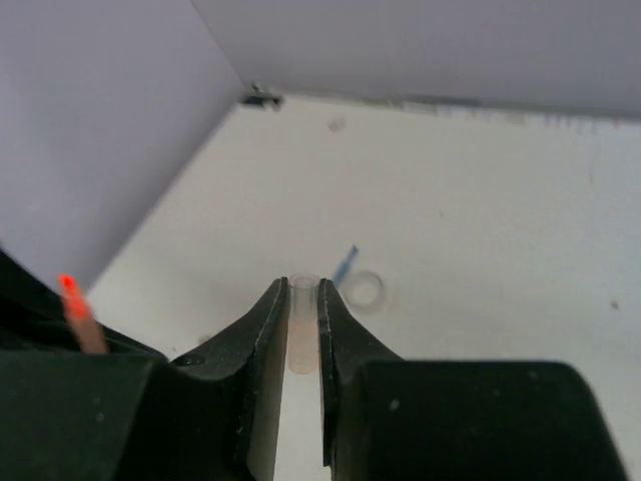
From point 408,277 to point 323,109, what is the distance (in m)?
0.37

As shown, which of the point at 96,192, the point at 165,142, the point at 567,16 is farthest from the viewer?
the point at 165,142

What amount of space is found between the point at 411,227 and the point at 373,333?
0.14 m

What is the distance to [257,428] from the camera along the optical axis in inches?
2.88

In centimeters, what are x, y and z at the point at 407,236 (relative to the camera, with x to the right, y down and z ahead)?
(10.9, -1.2, 49.8)

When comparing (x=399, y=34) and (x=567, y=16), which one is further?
(x=399, y=34)

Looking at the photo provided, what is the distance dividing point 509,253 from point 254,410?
43.3 cm

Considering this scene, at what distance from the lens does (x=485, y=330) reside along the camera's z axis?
0.41 m

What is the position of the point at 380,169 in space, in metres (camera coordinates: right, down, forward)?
(0.086, -0.111, 0.569)

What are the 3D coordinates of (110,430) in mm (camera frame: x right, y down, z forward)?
(-17, 15, 31)

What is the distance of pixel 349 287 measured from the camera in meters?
0.49

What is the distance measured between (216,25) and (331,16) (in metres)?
0.27

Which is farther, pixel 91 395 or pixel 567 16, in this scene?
pixel 567 16

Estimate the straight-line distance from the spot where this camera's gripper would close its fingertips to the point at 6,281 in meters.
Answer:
0.17

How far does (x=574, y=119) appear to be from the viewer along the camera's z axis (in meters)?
0.50

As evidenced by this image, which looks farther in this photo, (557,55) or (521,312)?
(557,55)

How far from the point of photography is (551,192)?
17.95 inches

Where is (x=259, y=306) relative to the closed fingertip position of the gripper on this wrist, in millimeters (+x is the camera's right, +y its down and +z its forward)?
(-12, 1, -34)

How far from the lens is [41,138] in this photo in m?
0.60

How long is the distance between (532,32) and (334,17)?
0.932 ft

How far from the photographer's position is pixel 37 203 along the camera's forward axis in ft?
2.05

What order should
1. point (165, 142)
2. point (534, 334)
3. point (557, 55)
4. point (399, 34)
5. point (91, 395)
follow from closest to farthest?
1. point (91, 395)
2. point (534, 334)
3. point (557, 55)
4. point (399, 34)
5. point (165, 142)

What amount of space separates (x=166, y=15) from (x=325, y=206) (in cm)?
46.8

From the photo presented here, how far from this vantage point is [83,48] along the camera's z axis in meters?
0.61

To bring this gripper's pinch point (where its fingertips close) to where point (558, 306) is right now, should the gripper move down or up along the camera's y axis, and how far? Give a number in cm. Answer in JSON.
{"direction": "down", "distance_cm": 4.4}

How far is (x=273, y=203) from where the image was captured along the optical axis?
615mm

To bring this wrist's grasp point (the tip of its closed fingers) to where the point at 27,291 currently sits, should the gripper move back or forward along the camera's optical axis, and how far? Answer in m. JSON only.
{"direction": "forward", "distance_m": 0.066}
